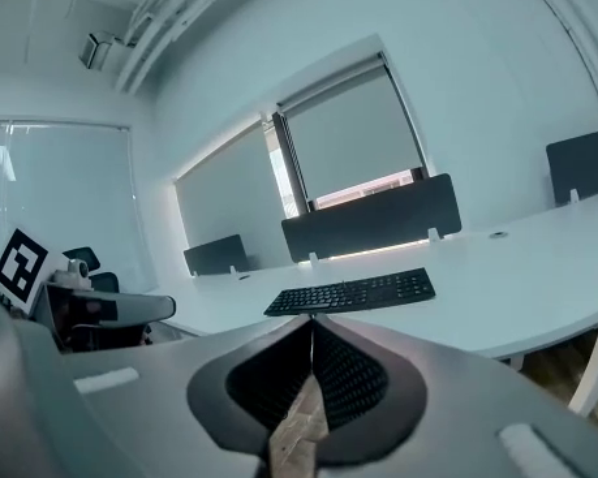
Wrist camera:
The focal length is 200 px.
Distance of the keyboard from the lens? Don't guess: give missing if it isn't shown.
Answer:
49.1 cm, roughly.
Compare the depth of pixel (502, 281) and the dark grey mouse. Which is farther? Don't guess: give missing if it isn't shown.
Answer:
missing
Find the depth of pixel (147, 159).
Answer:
Pixel (147, 159) sits about 161.6 cm away.
